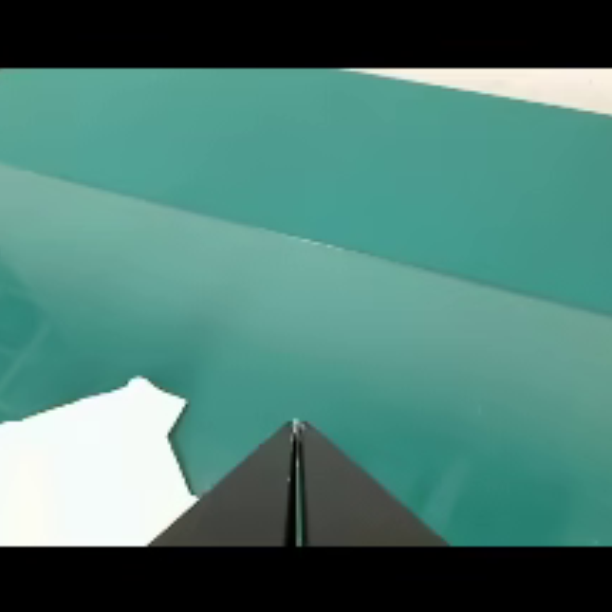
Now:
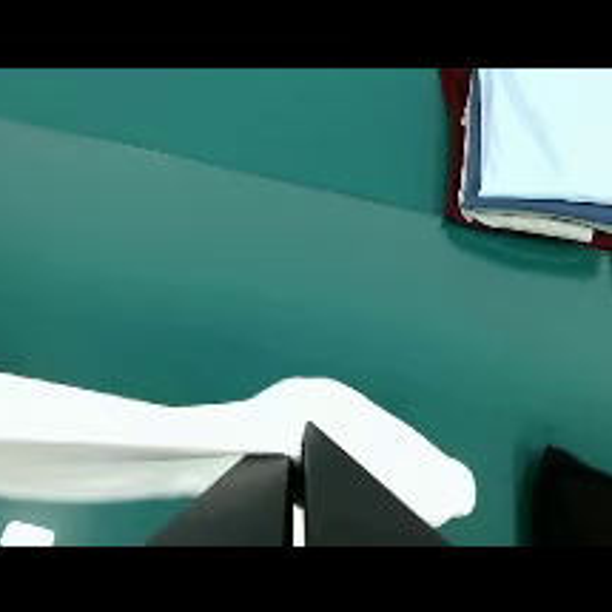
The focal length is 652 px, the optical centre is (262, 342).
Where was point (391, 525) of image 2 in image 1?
on the gripper
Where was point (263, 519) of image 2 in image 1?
on the gripper
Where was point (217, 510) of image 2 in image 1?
on the gripper
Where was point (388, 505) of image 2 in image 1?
on the gripper
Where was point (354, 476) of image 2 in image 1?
on the gripper
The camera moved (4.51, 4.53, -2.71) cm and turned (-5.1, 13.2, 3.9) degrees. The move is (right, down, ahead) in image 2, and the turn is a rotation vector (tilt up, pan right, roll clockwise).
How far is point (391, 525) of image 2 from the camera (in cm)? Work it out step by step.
Match in image 1: it moves with the camera, so can't triangulate
Depth ≈ 11.0 cm
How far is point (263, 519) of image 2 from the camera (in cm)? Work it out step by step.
Match in image 1: it moves with the camera, so can't triangulate
Depth ≈ 11.3 cm
